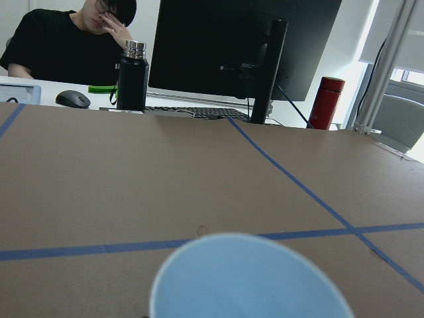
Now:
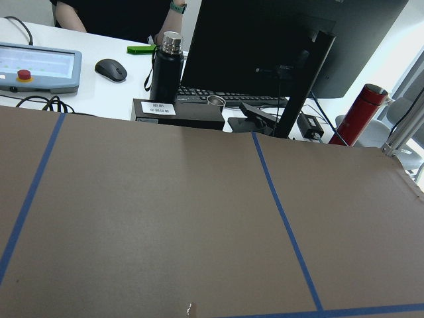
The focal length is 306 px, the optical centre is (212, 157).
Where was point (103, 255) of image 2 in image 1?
[79, 191]
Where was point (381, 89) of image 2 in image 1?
[338, 78]
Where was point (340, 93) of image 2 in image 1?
[301, 95]
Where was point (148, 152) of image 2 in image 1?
[122, 127]
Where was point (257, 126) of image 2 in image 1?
hidden
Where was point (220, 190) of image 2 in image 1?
[207, 151]
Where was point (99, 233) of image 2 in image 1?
[72, 176]
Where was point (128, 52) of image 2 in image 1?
[89, 91]
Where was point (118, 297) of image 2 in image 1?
[104, 223]
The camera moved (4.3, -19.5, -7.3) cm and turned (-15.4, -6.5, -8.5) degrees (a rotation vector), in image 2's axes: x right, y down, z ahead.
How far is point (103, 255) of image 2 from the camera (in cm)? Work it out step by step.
In image 1: (79, 191)
Lens distortion: small
Corrected for the turn = (79, 191) rotated by (15.4, 6.5, 8.5) degrees = (120, 92)
Shift in y = 92 − 255 = -163 px
Pixels from centre = 92 − 157 = -65 px
Depth = (focal length × move down − pixels from centre × move ahead) ÷ shift = (306 × (-19.5) − (-65) × (-7.3)) ÷ (-163) = (-5967 − 474.5) ÷ (-163) = -6441.5 ÷ (-163) = 39.5 cm
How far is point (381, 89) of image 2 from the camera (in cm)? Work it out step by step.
In image 1: (338, 78)
Lens distortion: small
Corrected for the turn = (338, 78) rotated by (15.4, 6.5, 8.5) degrees = (417, 0)
Shift in y = 0 − 89 = -89 px
Pixels from centre = 0 − 157 = -157 px
Depth = (focal length × move down − pixels from centre × move ahead) ÷ shift = (306 × (-19.5) − (-157) × (-7.3)) ÷ (-89) = (-5967 − 1146.1) ÷ (-89) = -7113.1 ÷ (-89) = 79.9 cm
